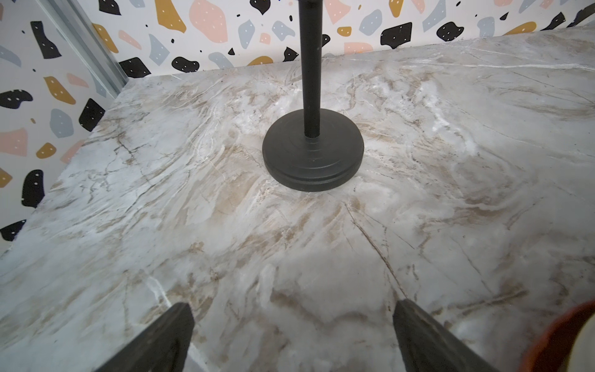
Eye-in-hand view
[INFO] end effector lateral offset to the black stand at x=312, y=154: 19 millimeters to the right
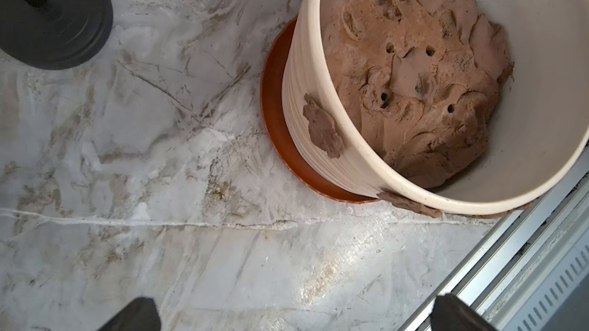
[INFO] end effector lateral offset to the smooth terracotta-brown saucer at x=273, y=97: 25 millimeters to the left
